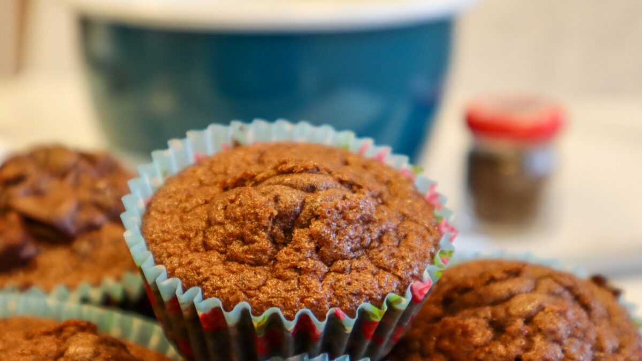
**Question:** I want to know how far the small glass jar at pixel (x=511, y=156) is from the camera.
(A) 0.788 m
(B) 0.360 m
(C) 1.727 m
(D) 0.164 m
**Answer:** (B)

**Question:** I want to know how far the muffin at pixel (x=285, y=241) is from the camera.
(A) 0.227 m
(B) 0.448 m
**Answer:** (A)

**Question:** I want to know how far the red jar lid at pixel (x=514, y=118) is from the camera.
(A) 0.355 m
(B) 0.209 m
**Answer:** (A)

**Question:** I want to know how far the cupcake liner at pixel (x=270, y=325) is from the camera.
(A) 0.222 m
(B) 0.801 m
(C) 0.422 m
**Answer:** (A)

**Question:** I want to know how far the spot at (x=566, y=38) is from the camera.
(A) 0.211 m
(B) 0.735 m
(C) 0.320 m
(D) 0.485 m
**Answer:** (D)

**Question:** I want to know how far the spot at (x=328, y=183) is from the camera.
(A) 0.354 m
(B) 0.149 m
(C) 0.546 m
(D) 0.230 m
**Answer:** (D)

